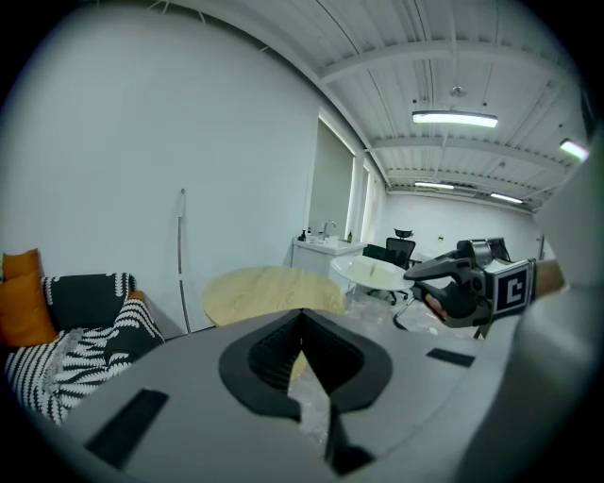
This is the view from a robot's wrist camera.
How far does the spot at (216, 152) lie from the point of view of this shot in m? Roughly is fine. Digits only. 0.8
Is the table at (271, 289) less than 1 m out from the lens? Yes
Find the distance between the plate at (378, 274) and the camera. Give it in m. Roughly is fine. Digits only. 0.2
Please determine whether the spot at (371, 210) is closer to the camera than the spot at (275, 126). No
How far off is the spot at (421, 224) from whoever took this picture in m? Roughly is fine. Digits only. 3.9
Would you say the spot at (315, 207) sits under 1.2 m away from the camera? No
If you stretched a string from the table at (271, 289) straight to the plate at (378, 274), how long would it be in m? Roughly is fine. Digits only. 0.5
